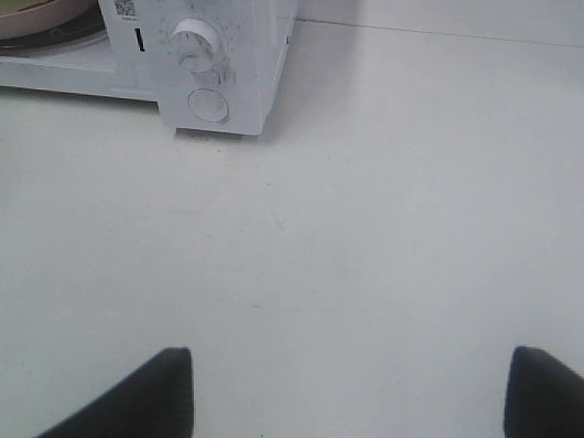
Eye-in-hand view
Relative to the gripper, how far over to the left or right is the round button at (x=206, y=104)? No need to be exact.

Left by 122 millimetres.

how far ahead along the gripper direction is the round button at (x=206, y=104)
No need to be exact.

406 millimetres.

